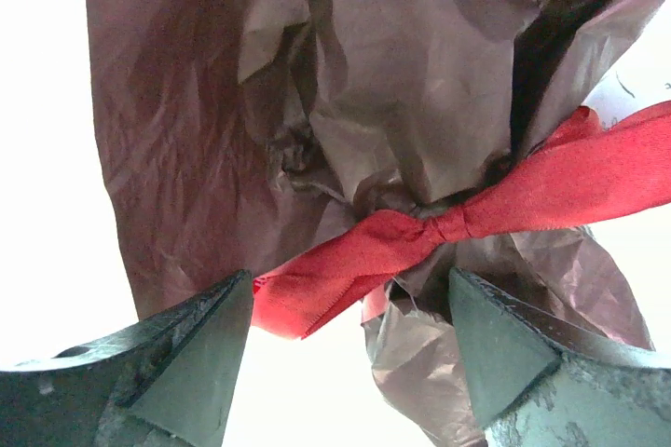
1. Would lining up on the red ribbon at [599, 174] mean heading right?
Yes.
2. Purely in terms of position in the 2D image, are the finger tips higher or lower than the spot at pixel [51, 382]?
Higher.
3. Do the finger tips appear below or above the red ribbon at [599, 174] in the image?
Below.
